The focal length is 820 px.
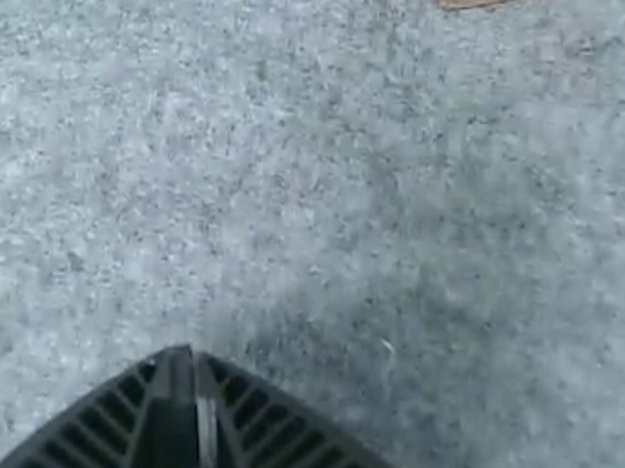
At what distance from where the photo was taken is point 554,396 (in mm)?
177

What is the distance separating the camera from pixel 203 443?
11.5 centimetres

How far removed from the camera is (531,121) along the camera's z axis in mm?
203

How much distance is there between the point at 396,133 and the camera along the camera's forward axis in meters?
0.197

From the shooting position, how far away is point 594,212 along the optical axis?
0.195 meters

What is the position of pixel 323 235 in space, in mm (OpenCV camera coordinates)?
(2, 0, 185)

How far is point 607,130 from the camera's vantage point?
20.4cm

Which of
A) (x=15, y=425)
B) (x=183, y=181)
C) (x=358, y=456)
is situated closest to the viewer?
(x=358, y=456)

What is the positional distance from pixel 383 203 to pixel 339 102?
0.092ft

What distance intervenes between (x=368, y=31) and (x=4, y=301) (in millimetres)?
110

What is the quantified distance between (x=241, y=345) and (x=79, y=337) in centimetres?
3.4

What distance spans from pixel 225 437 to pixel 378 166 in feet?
0.325

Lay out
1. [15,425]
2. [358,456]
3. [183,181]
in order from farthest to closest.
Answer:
[183,181]
[15,425]
[358,456]

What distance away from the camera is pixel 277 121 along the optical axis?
19.5 centimetres

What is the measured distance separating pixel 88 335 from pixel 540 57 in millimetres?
129

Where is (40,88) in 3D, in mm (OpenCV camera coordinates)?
(-64, -35, 191)

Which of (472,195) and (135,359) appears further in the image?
(472,195)

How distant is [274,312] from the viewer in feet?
0.578

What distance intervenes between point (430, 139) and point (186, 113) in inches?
2.29

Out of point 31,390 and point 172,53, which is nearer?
point 31,390

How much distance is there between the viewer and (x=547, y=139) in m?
0.201

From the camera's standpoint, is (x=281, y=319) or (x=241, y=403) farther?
(x=281, y=319)

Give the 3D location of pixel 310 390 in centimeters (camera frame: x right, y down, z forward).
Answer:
(0.0, 3.2, 17.0)
